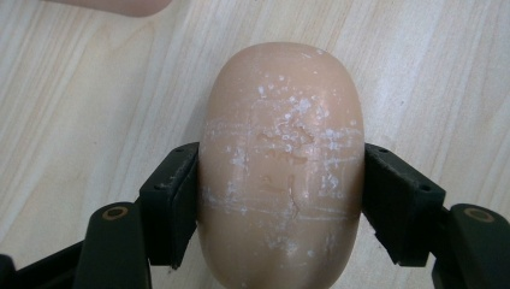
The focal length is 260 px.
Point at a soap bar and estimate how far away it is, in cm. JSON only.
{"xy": [283, 163], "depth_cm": 7.3}
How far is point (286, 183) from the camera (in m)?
0.07
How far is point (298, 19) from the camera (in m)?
0.13
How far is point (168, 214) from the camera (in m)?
0.07
